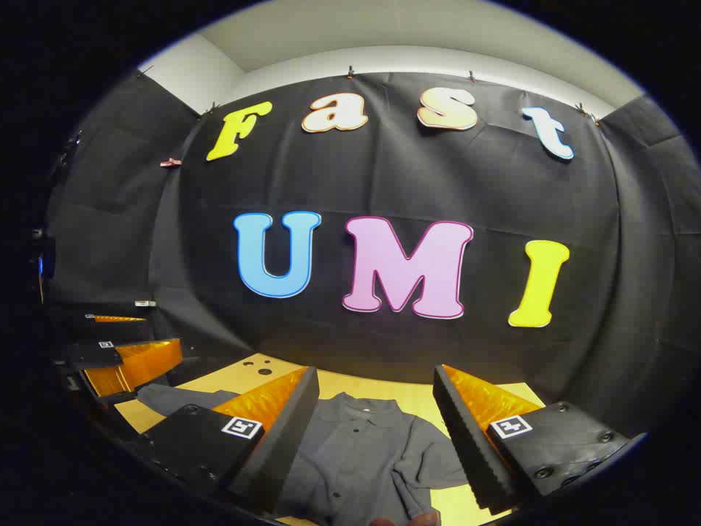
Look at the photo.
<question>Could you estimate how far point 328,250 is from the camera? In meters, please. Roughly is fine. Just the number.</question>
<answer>0.70</answer>
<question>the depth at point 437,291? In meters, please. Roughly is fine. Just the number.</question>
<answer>0.63</answer>
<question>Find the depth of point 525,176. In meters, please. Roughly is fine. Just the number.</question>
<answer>0.54</answer>
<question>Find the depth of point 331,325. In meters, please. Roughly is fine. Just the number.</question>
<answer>0.74</answer>
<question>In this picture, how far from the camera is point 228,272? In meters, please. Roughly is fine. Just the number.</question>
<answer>0.77</answer>
